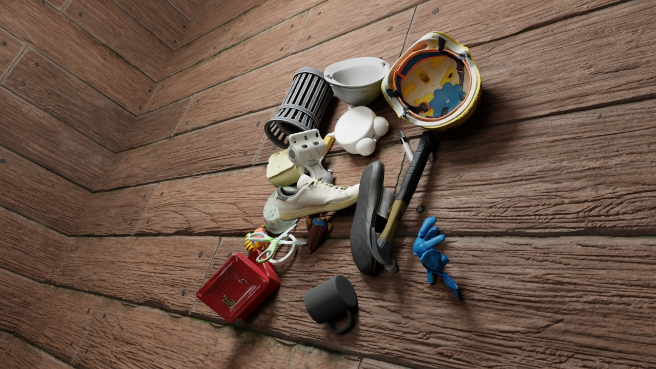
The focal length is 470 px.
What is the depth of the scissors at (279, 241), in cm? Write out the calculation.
Edge pixels: (257, 262), (305, 241)
Physical size parallel to the image plane ≈ 13.9 cm
Size in pixels = √((305 − 257)² + (262 − 241)²) = 52 px
Depth = focal length × physical size ÷ size in pixels = 470 × 13.9 ÷ 52 = 125.6 cm
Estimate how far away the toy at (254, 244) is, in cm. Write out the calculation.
Edge pixels: (262, 225), (262, 250)
Physical size parallel to the image plane ≈ 7.4 cm
Size in pixels = 250 − 225 = 25 px
Depth = focal length × physical size ÷ size in pixels = 470 × 7.4 ÷ 25 = 139.1 cm
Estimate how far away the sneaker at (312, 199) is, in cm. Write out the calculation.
Edge pixels: (276, 202), (359, 185)
Physical size parallel to the image plane ≈ 21.5 cm
Size in pixels = √((359 − 276)² + (202 − 185)²) = 85 px
Depth = focal length × physical size ÷ size in pixels = 470 × 21.5 ÷ 85 = 118.9 cm
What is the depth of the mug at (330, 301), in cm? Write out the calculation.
Edge pixels: (337, 274), (337, 334)
Physical size parallel to the image plane ≈ 12.9 cm
Size in pixels = 334 − 274 = 60 px
Depth = focal length × physical size ÷ size in pixels = 470 × 12.9 ÷ 60 = 101.0 cm
